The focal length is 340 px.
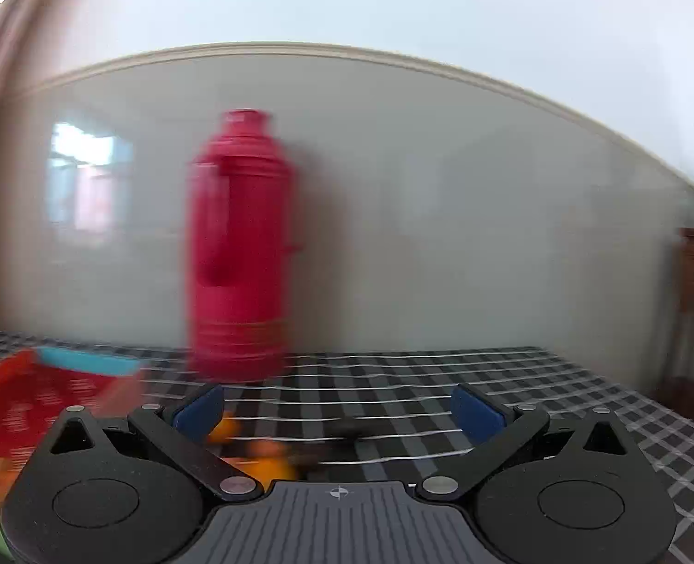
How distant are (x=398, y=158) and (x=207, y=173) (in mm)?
343

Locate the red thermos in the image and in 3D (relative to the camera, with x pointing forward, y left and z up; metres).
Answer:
(241,247), at (0.393, 0.124, 0.041)

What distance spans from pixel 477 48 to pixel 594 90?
40.2 cm

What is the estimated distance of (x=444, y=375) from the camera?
47.5 cm

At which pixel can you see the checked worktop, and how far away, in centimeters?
(501, 381), 44.9 centimeters

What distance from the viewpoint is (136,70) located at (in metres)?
0.473

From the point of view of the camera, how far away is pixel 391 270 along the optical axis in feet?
1.914

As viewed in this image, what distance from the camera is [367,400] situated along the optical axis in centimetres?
37.9

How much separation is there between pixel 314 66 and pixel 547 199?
53.4cm

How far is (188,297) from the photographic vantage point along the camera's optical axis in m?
0.415

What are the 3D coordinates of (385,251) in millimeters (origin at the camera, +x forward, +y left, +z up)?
(579, -65, 51)

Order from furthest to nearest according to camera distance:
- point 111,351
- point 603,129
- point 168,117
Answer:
point 603,129
point 168,117
point 111,351

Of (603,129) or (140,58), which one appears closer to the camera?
(140,58)

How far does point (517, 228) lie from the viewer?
0.623m

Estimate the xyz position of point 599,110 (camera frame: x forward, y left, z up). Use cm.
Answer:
(66.6, -68.8, 47.9)

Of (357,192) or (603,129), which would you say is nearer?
(357,192)

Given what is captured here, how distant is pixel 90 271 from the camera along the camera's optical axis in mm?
490

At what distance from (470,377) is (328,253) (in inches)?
11.58

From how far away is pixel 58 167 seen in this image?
46.0 centimetres
